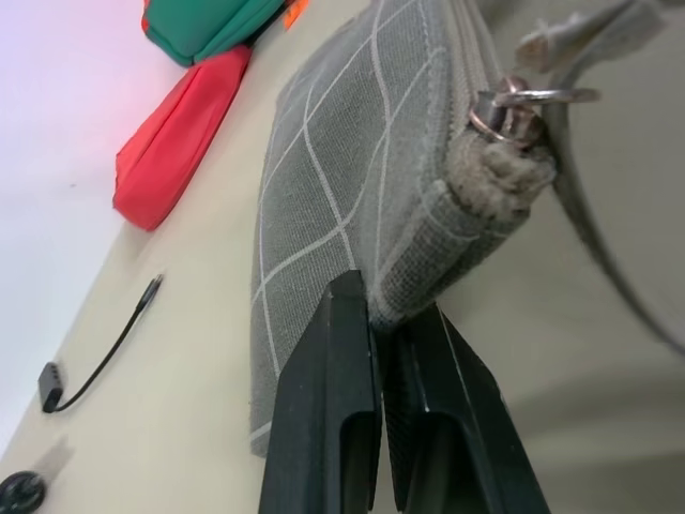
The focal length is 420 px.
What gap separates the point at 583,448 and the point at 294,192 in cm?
10.4

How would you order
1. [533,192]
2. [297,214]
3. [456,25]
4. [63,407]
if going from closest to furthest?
[533,192]
[456,25]
[297,214]
[63,407]

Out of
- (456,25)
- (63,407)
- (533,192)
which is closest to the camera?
(533,192)

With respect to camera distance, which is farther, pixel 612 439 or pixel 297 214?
pixel 297 214

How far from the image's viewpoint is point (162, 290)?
1.382 ft

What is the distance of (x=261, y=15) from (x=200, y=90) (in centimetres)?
16.1

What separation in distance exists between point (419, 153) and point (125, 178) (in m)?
0.47

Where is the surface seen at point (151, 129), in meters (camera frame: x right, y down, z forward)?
(-0.214, -0.146, 0.470)

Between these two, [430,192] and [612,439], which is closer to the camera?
[430,192]

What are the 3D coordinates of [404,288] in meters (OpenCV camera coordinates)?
(0.010, 0.005, 0.066)

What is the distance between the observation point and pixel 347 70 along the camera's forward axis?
13.2cm

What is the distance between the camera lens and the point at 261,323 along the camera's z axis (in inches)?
5.04

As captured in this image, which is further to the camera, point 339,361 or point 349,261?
point 349,261

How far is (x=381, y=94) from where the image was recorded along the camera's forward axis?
11.2 cm

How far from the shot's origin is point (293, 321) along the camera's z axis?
0.381 feet

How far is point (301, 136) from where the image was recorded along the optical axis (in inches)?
5.67

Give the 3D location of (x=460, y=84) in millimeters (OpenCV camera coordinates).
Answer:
(21, -31, 73)

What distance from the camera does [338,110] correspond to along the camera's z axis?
0.13 metres

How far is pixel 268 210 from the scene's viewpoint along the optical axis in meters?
0.15

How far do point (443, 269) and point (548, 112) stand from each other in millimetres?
27

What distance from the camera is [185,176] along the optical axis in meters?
0.48

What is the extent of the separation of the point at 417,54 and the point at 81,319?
24.85 inches

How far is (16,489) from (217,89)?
423mm
